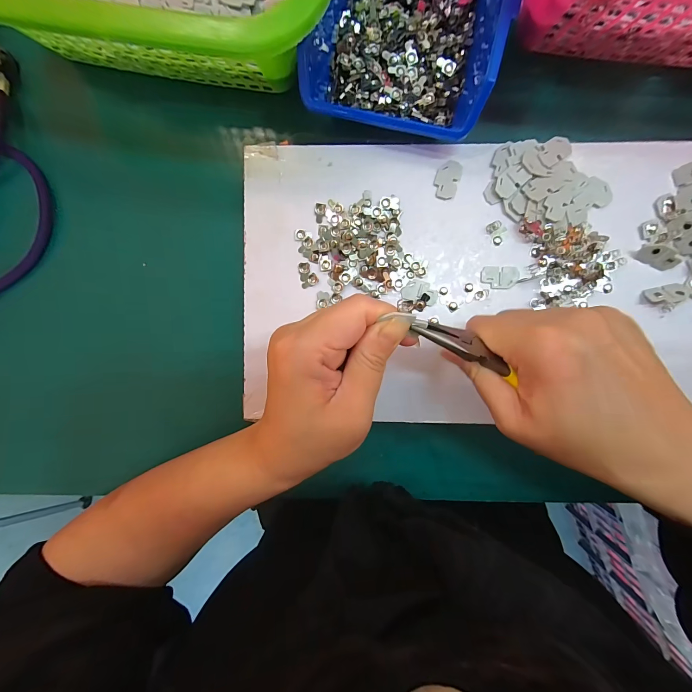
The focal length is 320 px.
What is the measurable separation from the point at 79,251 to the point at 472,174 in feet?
1.18

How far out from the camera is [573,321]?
157 millimetres

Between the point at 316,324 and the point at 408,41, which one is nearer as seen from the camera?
the point at 316,324

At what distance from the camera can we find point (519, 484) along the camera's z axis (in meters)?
0.24

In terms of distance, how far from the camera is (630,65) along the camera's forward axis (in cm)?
23.7

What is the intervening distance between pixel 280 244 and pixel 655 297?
27.0 centimetres

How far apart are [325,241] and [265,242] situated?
0.150 feet

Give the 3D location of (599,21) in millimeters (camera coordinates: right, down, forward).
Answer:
(162, -207, 203)

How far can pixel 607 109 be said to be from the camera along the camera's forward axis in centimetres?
26.1

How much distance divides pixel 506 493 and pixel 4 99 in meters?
0.50

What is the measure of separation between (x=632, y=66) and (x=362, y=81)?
0.20m

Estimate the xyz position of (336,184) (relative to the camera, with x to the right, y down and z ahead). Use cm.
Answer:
(-0.7, -12.0, 23.7)

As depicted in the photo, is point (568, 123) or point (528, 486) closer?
point (528, 486)

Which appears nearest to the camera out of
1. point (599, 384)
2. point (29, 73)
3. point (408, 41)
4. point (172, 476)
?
point (599, 384)

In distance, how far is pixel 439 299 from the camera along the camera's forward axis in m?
0.24

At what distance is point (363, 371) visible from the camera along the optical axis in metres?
0.16

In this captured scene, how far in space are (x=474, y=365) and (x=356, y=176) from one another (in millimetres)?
161

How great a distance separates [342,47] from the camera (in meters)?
0.23

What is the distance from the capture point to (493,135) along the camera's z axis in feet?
0.91

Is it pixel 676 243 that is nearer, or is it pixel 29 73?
pixel 676 243

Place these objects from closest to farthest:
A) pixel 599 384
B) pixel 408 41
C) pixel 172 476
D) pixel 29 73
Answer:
pixel 599 384 → pixel 172 476 → pixel 408 41 → pixel 29 73

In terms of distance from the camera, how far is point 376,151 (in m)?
0.23

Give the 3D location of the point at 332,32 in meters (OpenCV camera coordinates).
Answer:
(-0.010, -0.226, 0.229)
